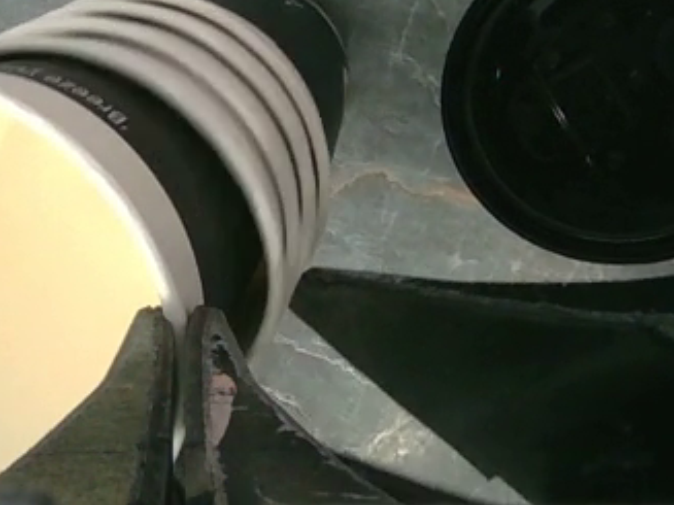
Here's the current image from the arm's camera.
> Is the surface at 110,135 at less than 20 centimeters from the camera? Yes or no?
Yes.
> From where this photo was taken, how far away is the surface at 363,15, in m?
The surface at 363,15 sits about 0.313 meters away.
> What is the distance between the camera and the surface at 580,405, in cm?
19.0 centimeters.
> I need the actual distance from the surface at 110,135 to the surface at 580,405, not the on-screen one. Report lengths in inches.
Around 4.4 inches, point to point.
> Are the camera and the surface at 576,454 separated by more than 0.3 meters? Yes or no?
No.
